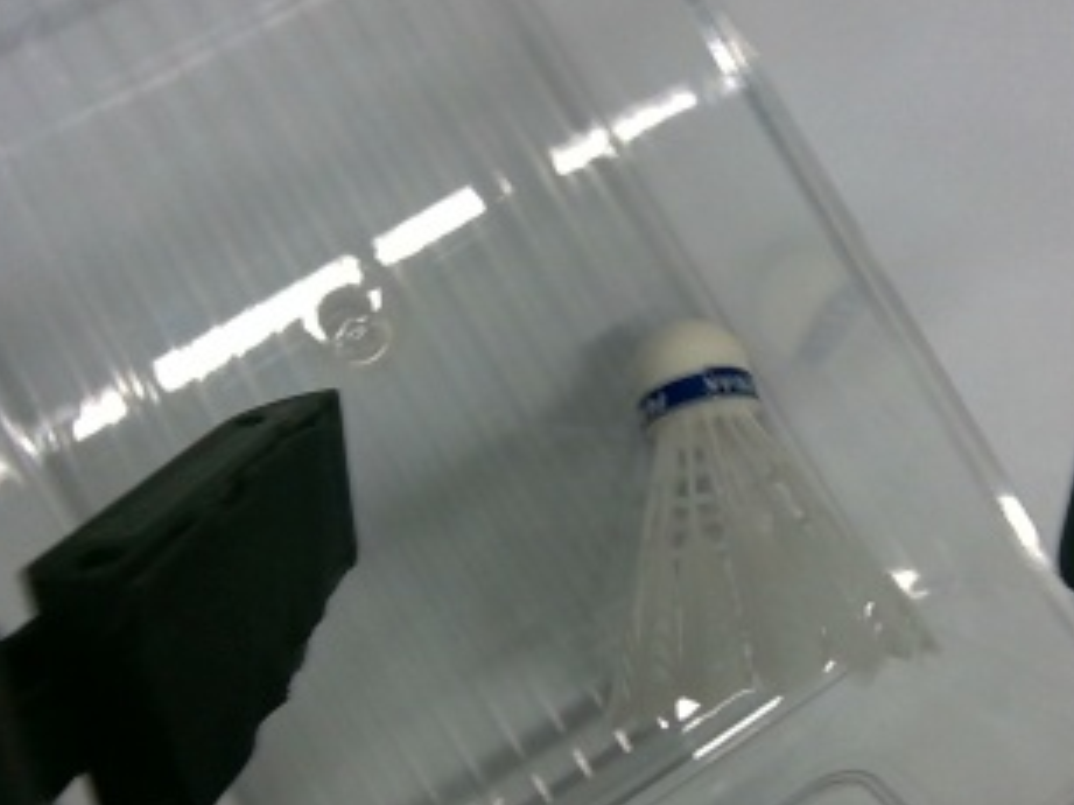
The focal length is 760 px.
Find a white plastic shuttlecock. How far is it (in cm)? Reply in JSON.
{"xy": [767, 607], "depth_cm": 17.8}
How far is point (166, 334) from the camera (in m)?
0.17
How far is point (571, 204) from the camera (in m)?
0.18
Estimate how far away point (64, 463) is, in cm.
16.8
